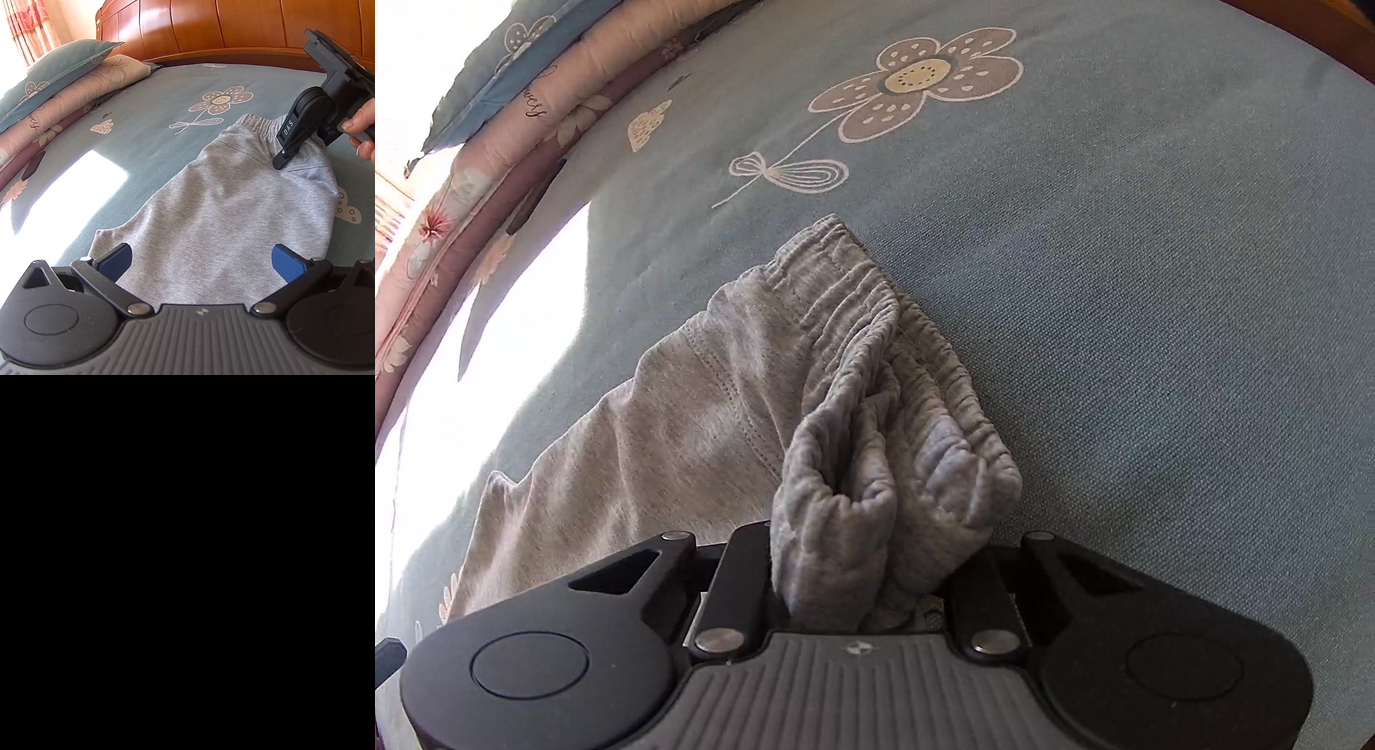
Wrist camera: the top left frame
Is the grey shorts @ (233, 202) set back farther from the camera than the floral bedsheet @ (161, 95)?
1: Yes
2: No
2
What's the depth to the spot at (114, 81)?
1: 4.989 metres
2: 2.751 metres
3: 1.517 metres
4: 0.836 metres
4
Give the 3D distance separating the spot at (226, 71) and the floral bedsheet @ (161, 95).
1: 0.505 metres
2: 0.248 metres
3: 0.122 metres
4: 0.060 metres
2
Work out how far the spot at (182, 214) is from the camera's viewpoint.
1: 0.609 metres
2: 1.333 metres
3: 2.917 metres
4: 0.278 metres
4
